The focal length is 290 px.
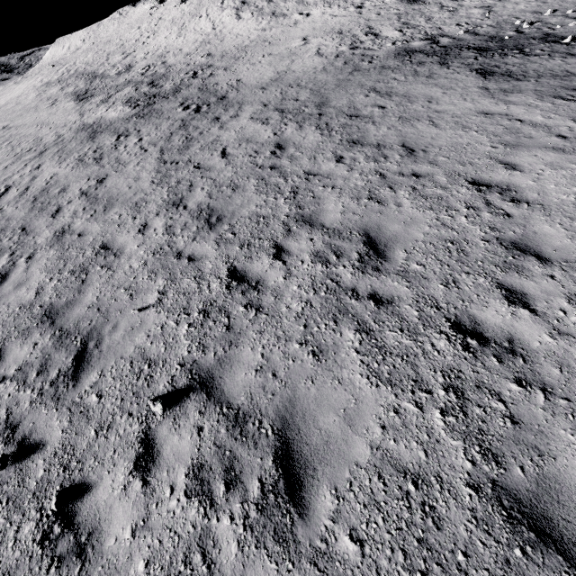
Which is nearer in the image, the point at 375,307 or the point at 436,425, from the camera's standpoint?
the point at 436,425

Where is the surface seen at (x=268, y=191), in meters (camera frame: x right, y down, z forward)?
(-0.53, -2.64, 7.87)

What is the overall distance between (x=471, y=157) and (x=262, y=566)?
900cm

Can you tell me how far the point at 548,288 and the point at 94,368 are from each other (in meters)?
7.48

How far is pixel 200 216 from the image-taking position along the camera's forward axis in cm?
762

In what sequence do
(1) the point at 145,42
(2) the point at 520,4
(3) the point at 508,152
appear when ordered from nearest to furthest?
(3) the point at 508,152
(2) the point at 520,4
(1) the point at 145,42

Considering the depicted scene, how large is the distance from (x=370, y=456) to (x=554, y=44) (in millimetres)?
17901

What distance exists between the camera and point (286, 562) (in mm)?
2898

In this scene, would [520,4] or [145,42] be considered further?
[145,42]

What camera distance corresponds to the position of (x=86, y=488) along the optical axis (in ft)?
12.1

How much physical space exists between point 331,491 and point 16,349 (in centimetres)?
630

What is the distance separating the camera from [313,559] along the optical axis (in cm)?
288

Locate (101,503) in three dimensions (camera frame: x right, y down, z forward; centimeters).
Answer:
(-230, 265, 355)

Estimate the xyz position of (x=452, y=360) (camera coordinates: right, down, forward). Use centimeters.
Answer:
(226, 100, 397)

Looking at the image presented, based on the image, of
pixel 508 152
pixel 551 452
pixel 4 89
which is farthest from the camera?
pixel 4 89

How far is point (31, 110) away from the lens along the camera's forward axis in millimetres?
23828

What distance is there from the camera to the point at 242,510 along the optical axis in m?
3.24

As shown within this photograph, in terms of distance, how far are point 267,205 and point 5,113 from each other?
112 ft

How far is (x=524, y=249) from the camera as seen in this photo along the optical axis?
5.04 m

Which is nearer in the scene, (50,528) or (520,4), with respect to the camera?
(50,528)

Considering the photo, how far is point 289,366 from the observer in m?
4.32

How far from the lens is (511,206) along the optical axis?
5.83m

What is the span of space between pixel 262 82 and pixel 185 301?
50.2ft
